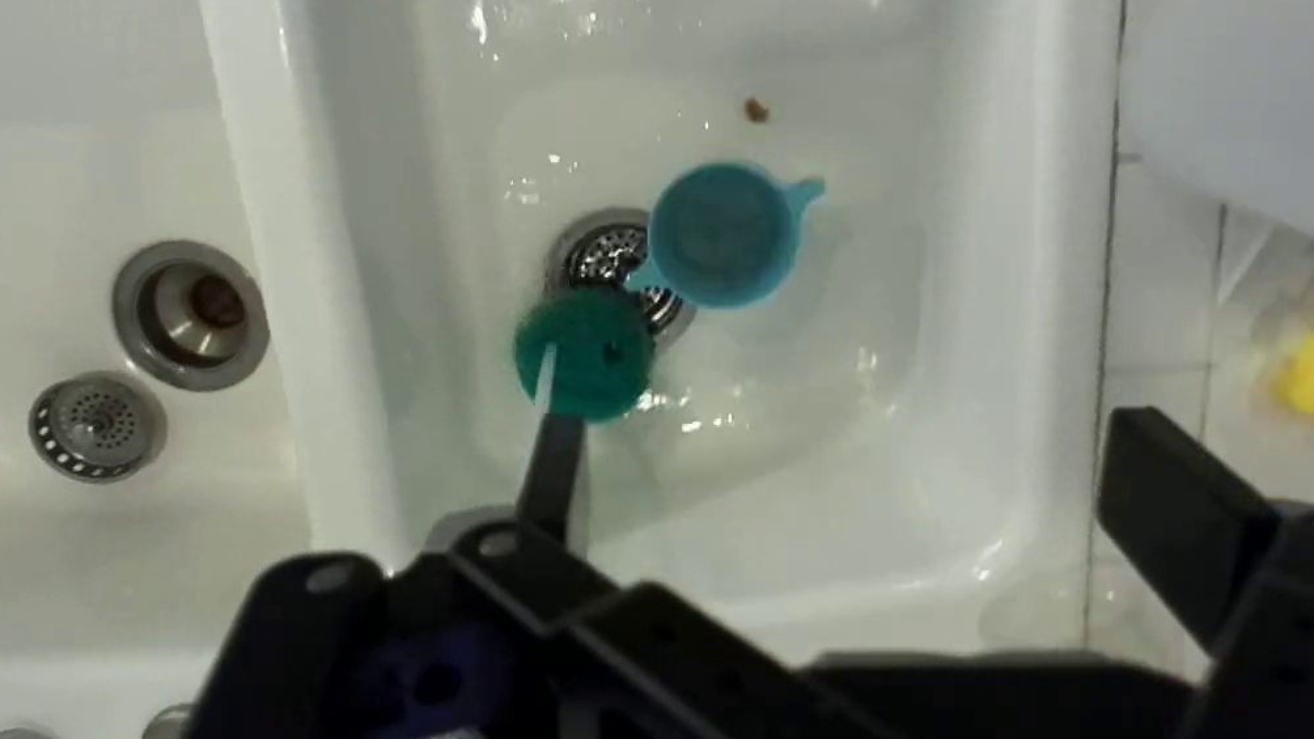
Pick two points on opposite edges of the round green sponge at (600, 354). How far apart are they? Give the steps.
Actual span: about 9.9 cm
Edges: (513, 354), (652, 354)
Span in the image = 652 - 513 = 139 px
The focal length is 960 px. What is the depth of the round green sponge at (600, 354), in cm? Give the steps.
Depth = focal length * actual span / span in the image = 960 * 9.9 / 139 = 68.4 cm
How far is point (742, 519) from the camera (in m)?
0.645
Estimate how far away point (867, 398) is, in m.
0.708
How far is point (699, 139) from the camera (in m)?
0.661
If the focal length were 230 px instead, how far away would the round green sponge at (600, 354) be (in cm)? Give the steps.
Depth = focal length * actual span / span in the image = 230 * 9.9 / 139 = 16.4 cm
